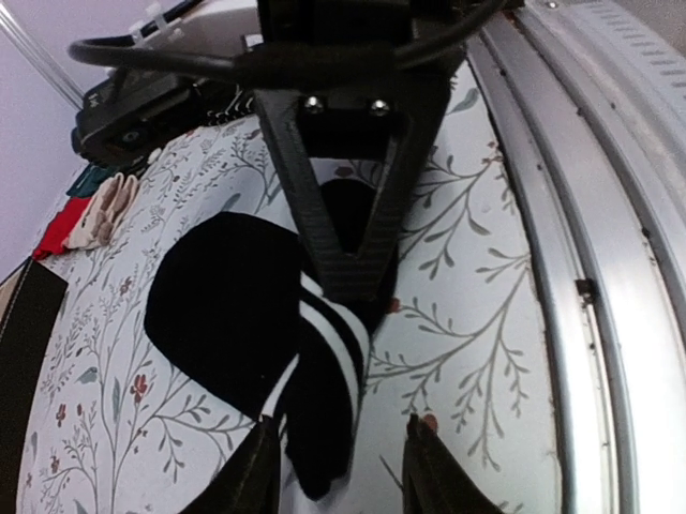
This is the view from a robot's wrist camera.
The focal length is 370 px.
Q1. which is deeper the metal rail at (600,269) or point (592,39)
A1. point (592,39)

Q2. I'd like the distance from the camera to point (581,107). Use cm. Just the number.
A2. 13.8

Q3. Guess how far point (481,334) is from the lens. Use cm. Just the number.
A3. 10.8

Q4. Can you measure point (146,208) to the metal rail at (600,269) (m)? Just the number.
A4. 0.308

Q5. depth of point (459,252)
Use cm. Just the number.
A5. 12.8

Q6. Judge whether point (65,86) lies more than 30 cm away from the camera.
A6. Yes

